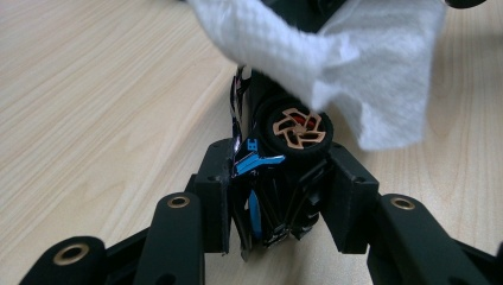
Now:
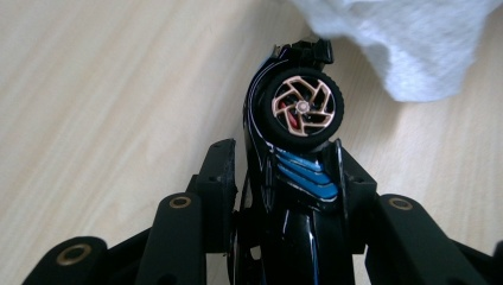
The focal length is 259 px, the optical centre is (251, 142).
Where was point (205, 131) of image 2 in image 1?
[181, 128]
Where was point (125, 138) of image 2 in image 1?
[109, 134]
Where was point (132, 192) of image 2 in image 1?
[105, 175]
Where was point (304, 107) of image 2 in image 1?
moved
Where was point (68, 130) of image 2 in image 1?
[59, 129]
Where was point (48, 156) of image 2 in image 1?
[33, 149]
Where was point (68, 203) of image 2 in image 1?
[39, 186]
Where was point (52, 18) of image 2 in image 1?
[71, 59]
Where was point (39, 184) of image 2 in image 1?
[17, 171]
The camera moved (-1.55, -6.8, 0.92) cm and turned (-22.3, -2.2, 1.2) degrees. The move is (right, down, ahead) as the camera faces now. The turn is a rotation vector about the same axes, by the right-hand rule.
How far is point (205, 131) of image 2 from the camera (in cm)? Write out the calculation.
Same point in image 1: (181, 128)
Lens distortion: small
Corrected for the turn = (181, 128) rotated by (22.3, 2.2, -1.2) degrees = (184, 21)
Parallax in y = 21 - 131 = -110 px
Pixels from centre = 21 - 142 = -121 px
Depth = (focal length * move down - pixels from centre * move ahead) / parallax = (259 * (-6.8) - (-121) * 0.92) / (-110) = (-1761.2 - (-111.32)) / (-110) = -1649.88 / (-110) = 15.0 cm
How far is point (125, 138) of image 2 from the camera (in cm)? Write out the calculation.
Same point in image 1: (109, 134)
Lens distortion: small
Corrected for the turn = (109, 134) rotated by (22.3, 2.2, -1.2) degrees = (108, 31)
Parallax in y = 31 - 138 = -107 px
Pixels from centre = 31 - 142 = -111 px
Depth = (focal length * move down - pixels from centre * move ahead) / parallax = (259 * (-6.8) - (-111) * 0.92) / (-107) = (-1761.2 - (-102.12)) / (-107) = -1659.08 / (-107) = 15.5 cm
